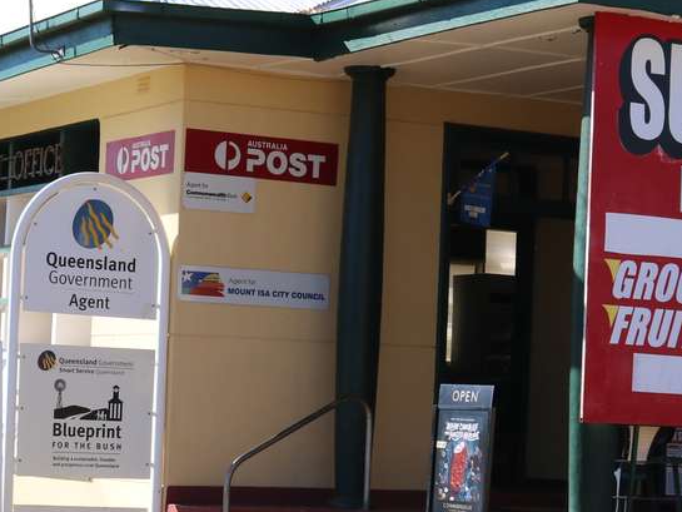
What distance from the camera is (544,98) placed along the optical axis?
16.0 meters

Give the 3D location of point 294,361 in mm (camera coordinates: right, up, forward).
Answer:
(-351, -796, 14731)

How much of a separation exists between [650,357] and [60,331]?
5.64 meters

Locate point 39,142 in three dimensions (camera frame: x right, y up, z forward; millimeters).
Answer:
(-2583, 976, 16636)

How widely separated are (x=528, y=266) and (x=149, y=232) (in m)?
5.56

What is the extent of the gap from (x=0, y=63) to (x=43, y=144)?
53.1 inches

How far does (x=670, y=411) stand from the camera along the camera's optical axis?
482 inches

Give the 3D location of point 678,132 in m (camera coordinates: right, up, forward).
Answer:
(2.11, 0.77, 12.27)

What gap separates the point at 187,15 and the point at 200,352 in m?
2.50

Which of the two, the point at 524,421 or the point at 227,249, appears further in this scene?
the point at 524,421

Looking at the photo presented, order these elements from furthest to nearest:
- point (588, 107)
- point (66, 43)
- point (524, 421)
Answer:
1. point (524, 421)
2. point (66, 43)
3. point (588, 107)

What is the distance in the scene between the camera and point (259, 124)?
1455cm

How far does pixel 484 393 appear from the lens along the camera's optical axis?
38.9ft

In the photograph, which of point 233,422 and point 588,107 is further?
point 233,422

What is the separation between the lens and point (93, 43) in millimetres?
13786

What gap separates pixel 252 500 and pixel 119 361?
6.95 ft

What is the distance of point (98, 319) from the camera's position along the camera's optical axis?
15.4 m

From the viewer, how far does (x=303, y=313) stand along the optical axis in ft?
48.4

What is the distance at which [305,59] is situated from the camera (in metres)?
14.1

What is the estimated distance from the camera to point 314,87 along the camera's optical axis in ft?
48.5

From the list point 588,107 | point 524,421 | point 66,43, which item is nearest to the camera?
point 588,107

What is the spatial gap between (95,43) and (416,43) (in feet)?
7.40
